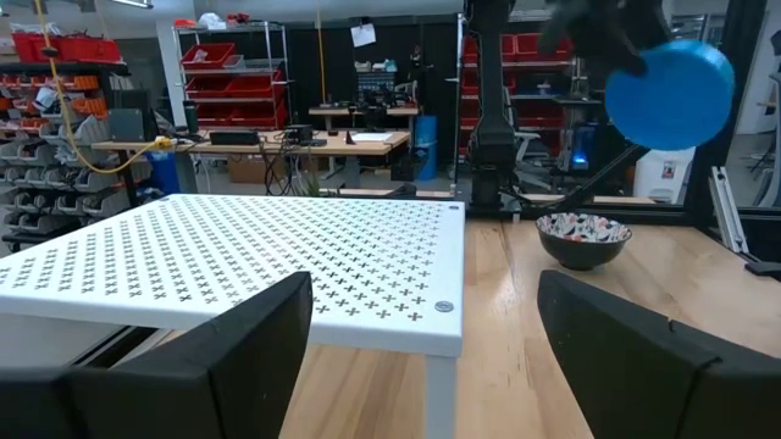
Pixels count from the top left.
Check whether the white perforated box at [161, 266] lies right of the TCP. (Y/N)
N.
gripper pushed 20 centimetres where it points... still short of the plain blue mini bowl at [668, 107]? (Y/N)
Y.
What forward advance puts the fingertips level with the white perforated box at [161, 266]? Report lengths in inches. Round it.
Approx. 5 inches.
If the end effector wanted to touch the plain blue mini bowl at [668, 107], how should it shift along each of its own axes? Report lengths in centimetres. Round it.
Right by 27 centimetres, up by 3 centimetres, forward by 33 centimetres.
